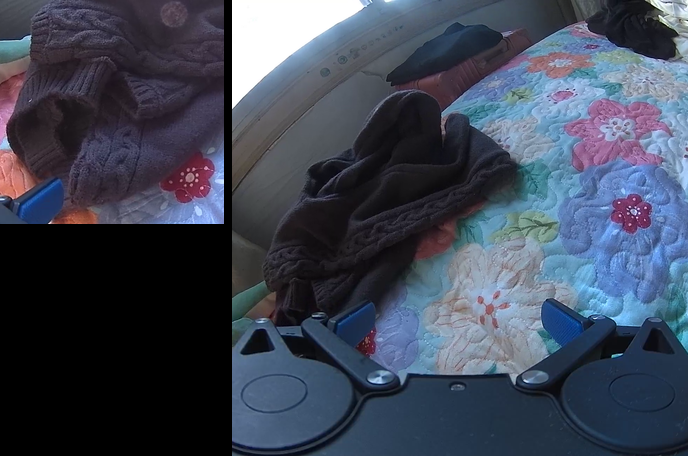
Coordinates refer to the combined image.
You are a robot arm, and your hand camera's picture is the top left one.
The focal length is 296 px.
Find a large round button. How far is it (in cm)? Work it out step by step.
Pixel: (173, 14)
Edges: (168, 2), (179, 27)
Span in the image = sqrt((179 - 168)^2 + (27 - 2)^2) = 27 px
Physical span: about 2.8 cm
Depth = focal length * physical span / span in the image = 296 * 2.8 / 27 = 30.7 cm
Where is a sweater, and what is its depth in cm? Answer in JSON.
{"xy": [174, 45], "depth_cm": 29.3}
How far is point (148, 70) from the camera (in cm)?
28.0
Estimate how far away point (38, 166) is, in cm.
24.6
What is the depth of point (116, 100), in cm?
26.5
